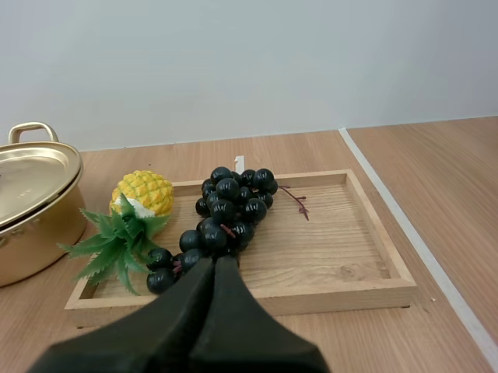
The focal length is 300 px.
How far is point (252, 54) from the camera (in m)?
0.41
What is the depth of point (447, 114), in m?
0.47
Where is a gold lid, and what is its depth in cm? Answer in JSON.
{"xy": [36, 170], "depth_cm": 30.3}
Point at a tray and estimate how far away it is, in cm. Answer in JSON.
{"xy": [332, 262], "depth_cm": 25.9}
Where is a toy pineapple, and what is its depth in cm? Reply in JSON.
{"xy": [141, 206], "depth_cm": 26.2}
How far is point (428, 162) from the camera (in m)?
0.39
